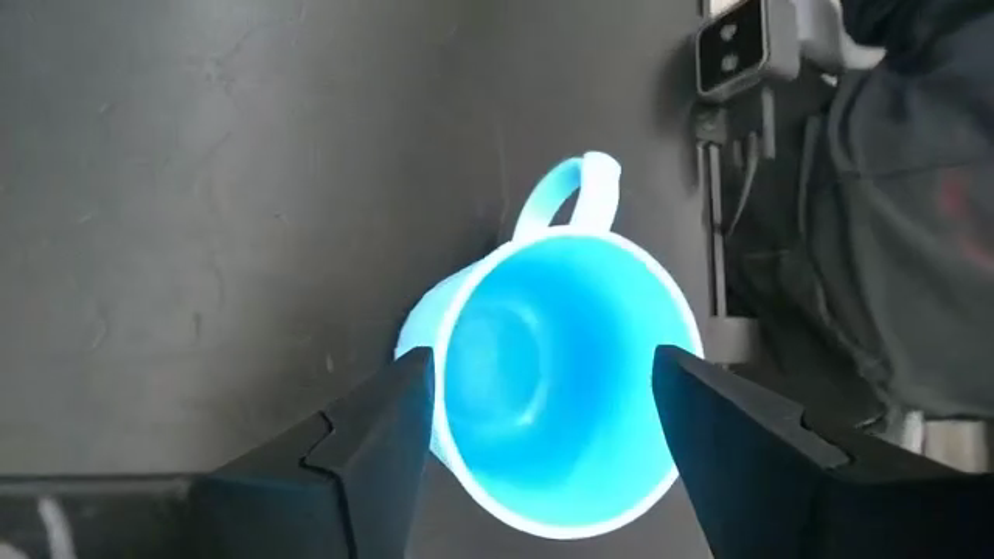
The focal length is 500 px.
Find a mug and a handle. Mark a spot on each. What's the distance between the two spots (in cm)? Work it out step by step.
Mug: at (544, 325), depth ≈ 22.9 cm
Handle: at (587, 173), depth ≈ 16.5 cm
Gap in the image plane ≈ 5.6 cm
Depth gap = 22.9 - 16.5 = 6.4 cm
Total distance = √(gap in the image plane² + depth gap²) = √(5.6² + 6.4²) = 8.5 cm
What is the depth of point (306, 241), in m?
0.208
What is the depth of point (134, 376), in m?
0.180
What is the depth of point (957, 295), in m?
0.532
